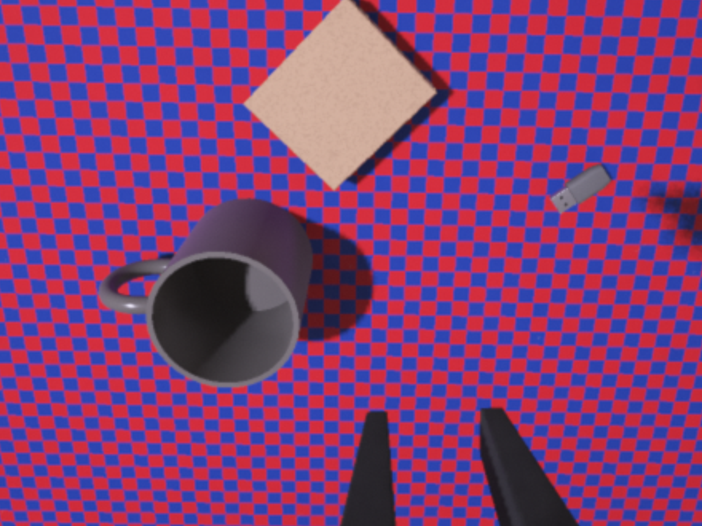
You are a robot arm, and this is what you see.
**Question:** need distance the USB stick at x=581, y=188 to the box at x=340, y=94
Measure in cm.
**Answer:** 15.6 cm.

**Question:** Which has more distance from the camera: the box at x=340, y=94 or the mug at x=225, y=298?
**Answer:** The mug.

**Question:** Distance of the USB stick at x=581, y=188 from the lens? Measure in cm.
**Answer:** 40.3 cm.

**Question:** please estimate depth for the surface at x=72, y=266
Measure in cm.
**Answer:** 44.2 cm.

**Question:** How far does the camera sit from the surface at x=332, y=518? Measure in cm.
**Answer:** 51.8 cm.

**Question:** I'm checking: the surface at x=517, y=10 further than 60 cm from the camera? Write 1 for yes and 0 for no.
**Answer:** 0

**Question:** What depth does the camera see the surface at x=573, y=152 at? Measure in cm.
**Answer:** 40.3 cm.

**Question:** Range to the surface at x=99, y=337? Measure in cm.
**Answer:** 46.1 cm.

